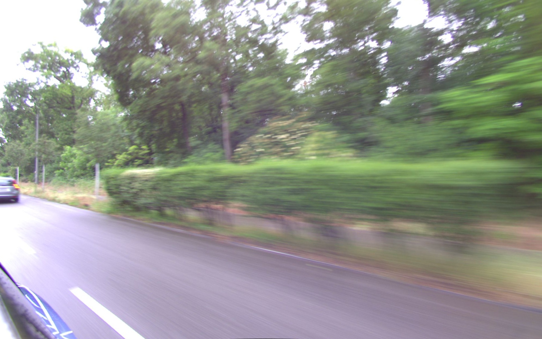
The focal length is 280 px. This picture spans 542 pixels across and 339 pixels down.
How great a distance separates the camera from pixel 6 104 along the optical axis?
4746 centimetres

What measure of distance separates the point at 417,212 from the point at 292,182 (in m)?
2.24

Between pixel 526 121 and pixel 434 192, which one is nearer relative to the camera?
pixel 434 192

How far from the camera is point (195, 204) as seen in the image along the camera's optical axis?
8.13 meters

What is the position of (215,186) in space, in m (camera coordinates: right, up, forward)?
(-1.27, -0.43, 6.95)

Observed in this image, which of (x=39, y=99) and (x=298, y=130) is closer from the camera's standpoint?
(x=298, y=130)

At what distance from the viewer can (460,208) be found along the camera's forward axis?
12.2 feet

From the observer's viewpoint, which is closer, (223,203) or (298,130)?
(223,203)

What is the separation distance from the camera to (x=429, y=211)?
3889mm

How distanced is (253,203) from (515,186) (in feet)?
14.2

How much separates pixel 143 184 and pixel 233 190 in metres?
4.41

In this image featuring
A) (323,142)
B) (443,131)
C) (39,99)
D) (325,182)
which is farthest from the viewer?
(39,99)

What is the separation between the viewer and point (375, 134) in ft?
44.0

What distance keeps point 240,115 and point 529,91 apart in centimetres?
1206

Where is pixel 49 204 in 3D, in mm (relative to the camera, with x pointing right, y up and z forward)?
(-12465, -1980, 16129)

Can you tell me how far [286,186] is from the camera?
546 centimetres

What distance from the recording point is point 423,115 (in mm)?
13120

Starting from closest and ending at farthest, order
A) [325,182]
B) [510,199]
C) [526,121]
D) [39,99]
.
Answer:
[510,199], [325,182], [526,121], [39,99]

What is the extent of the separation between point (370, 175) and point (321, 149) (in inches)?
288

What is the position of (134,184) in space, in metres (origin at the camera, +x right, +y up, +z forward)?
(-4.66, -0.56, 9.90)

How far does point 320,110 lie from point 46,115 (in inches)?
2226

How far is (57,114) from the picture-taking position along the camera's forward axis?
175ft

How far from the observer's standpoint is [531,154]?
9600mm
